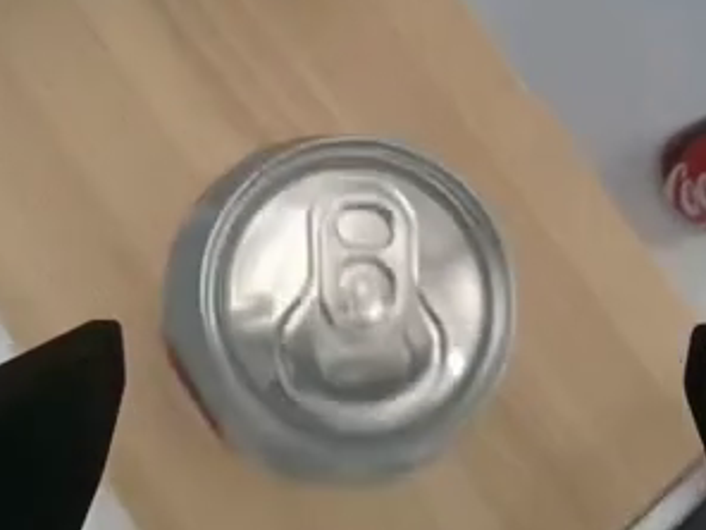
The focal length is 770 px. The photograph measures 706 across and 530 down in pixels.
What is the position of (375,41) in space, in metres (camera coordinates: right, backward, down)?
(0.008, -0.275, -0.080)

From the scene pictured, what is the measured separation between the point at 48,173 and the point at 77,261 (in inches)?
1.17

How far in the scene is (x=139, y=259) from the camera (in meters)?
0.240

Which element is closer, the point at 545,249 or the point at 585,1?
the point at 545,249

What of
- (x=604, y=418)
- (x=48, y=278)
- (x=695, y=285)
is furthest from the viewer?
(x=695, y=285)

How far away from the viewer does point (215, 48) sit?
0.849 ft

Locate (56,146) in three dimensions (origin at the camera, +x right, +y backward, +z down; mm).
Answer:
(-95, -239, -38)

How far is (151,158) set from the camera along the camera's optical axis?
247 millimetres

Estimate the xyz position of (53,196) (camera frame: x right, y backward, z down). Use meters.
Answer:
(-0.094, -0.236, -0.021)

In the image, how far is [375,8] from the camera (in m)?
0.277

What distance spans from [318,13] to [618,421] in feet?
0.577

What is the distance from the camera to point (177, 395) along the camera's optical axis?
0.775ft

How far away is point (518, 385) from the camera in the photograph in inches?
10.42

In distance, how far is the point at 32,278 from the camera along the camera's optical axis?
0.757ft

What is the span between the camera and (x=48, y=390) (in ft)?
0.280

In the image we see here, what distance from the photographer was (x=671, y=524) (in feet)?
0.804

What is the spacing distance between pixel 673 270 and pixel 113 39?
1.146 ft

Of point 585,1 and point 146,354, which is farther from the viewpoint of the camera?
point 585,1

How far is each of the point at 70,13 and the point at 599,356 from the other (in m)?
0.215

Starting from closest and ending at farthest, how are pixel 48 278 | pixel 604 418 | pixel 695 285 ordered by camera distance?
1. pixel 48 278
2. pixel 604 418
3. pixel 695 285

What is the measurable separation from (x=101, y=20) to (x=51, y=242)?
0.077 meters

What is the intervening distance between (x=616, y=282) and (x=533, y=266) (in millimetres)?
32

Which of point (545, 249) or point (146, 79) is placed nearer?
point (146, 79)
